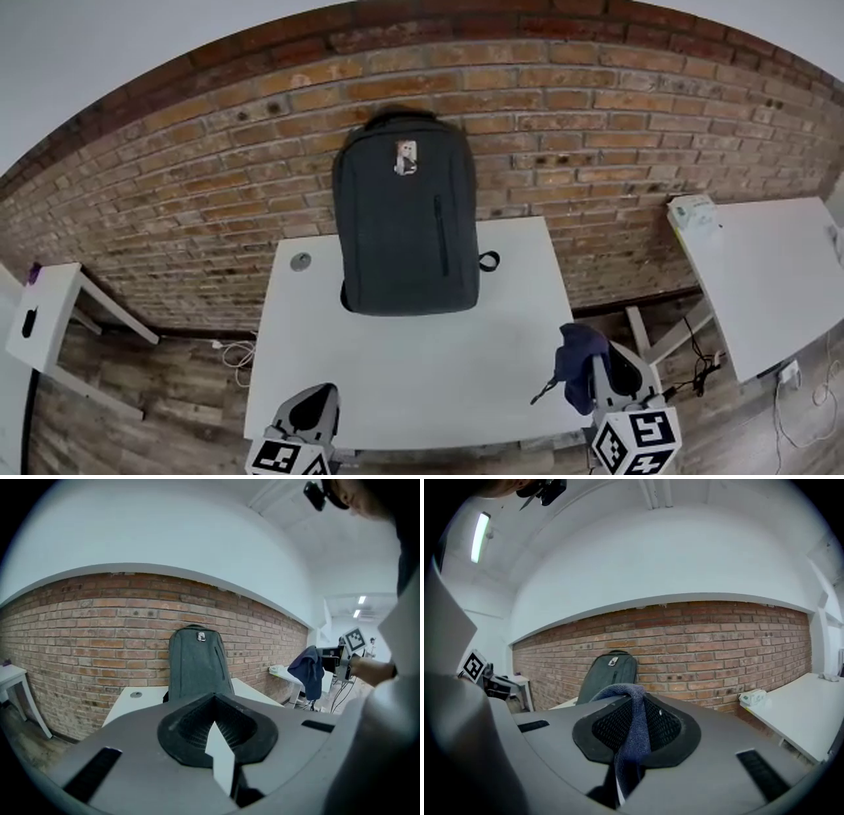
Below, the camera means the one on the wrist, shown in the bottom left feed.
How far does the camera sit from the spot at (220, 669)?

42.7 cm

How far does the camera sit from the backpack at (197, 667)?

39.5 cm

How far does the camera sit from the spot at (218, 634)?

57.3 cm

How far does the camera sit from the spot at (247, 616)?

77.4 cm

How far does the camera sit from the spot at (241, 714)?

6.6 cm

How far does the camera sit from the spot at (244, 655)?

80.1 cm

